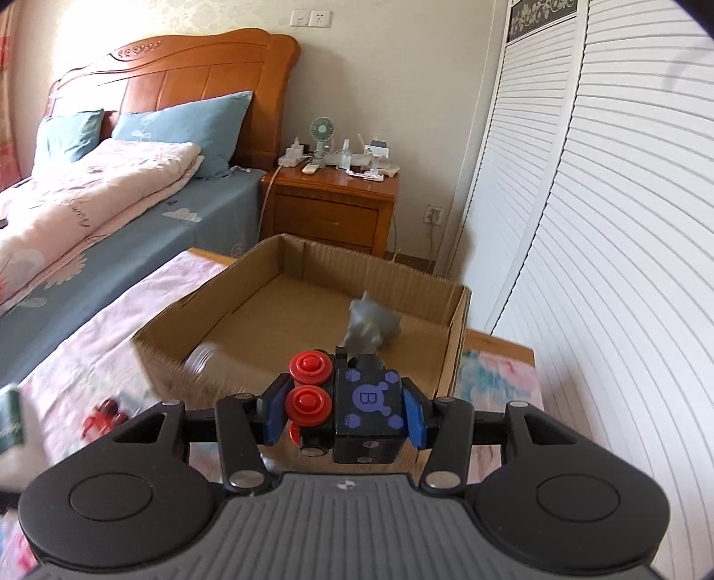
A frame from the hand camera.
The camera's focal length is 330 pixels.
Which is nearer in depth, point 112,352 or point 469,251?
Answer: point 112,352
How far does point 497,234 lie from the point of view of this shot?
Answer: 92.0 centimetres
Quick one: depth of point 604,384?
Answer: 33.0 centimetres
